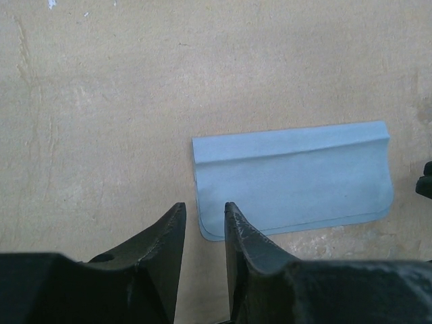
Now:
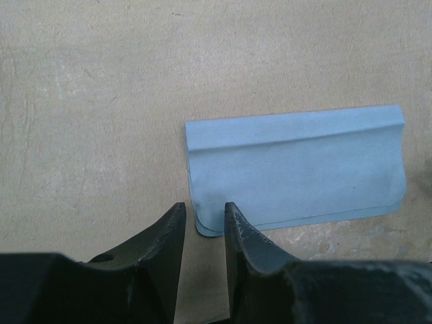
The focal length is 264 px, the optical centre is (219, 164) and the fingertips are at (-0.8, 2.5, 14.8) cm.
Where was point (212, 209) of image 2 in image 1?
[216, 216]
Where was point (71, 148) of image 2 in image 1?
[90, 165]
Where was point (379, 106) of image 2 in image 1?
[365, 122]
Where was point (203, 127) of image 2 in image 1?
[208, 143]
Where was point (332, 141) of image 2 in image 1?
[324, 154]
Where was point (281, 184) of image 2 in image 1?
[279, 193]
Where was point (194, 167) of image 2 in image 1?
[200, 179]
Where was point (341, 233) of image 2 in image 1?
[336, 237]
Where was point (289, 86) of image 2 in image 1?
[284, 105]
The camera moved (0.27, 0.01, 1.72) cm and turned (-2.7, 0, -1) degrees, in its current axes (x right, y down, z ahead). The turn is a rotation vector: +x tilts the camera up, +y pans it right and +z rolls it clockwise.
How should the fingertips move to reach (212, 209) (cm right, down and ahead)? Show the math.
In image 1: (216, 216)
Lens distortion: small
Corrected for the turn = (216, 216) rotated by (2.7, 0, 1) degrees = (215, 203)
Parallax in y = 203 − 209 = -6 px, too small to triangulate
Depth by eye ≈ 15.4 cm
Right of the camera = (x − centre x) × depth / focal length = (212 − 219) × 15.4 / 264 = -0.4 cm
Down from the camera = (y − centre y) × depth / focal length = (209 − 164) × 15.4 / 264 = 2.6 cm
Offset = (right, down, depth) − fingertips = (-0.4, 2.6, 15.4) − (-0.8, 2.5, 14.8) = (0.4, 0.1, 0.6) cm
Between the fingers? yes
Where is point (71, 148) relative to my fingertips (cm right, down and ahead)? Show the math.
In image 1: (90, 165)
Lens distortion: small
Corrected for the turn = (90, 165) rotated by (2.7, 0, 1) degrees = (90, 150)
Parallax in x = 90 − 71 = 19 px
Pixels from centre = 90 − 219 = -129 px
Depth = (focal length × move right − pixels from centre × move ahead) / parallax = (264 × 0.27 − (-129) × 1.72) / 19 = (71.28 − (-221.88)) / 19 = 293.16 / 19 = 15.4 cm
Right of the camera ≈ -8.8 cm
Down from the camera ≈ -0.9 cm
Offset = (right, down, depth) − fingertips = (-8.8, -0.9, 15.4) − (-0.8, 2.5, 14.8) = (-8.0, -3.4, 0.6) cm
Between the fingers? no
